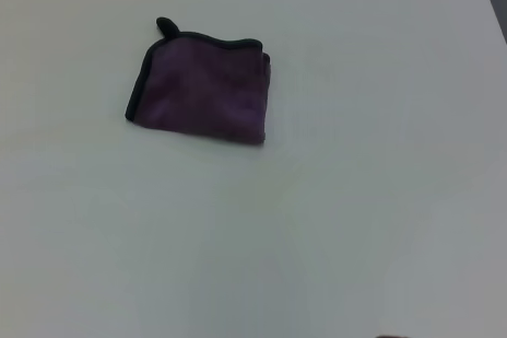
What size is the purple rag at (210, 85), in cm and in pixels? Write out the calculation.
Physical span ≈ 11.7 cm
Opposite edges: (141, 69), (266, 99)
Span in pixels = √((266 − 141)² + (99 − 69)²) = 129 px
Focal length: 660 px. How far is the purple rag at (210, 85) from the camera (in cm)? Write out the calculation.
Depth = focal length × physical span ÷ span in pixels = 660 × 11.7 ÷ 129 = 59.9 cm
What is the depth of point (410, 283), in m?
0.526
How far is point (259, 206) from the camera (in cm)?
55.6
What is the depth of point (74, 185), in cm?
55.7
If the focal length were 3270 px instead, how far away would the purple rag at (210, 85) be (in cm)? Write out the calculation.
Depth = focal length × physical span ÷ span in pixels = 3270 × 11.7 ÷ 129 = 296.6 cm
